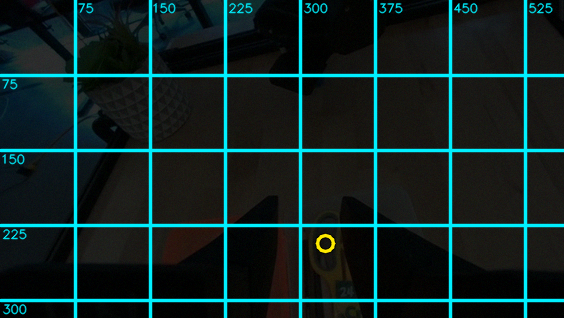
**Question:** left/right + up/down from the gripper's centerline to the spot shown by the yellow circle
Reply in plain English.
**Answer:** 0.034 m right and 0.132 m down, roughly.

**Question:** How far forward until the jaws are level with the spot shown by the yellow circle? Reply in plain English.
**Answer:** Approximately 0.163 m.

